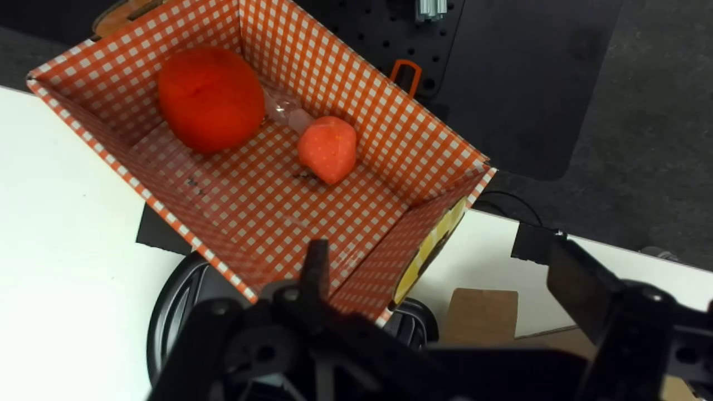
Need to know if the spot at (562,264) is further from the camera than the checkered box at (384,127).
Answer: No.
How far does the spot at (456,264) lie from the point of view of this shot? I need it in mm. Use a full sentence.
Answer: The spot at (456,264) has a depth from the camera of 390 millimeters.
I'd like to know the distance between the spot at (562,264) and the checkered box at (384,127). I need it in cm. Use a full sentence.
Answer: Measured point to point, the spot at (562,264) and the checkered box at (384,127) are 20.6 centimeters apart.
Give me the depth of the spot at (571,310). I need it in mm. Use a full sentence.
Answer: The spot at (571,310) sits 143 millimeters from the camera.
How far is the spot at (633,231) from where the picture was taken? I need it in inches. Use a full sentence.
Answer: In camera coordinates, the spot at (633,231) has a depth of 48.0 inches.
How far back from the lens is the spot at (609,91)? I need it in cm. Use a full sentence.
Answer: From the viewpoint of this photo, the spot at (609,91) is 117.2 centimeters away.
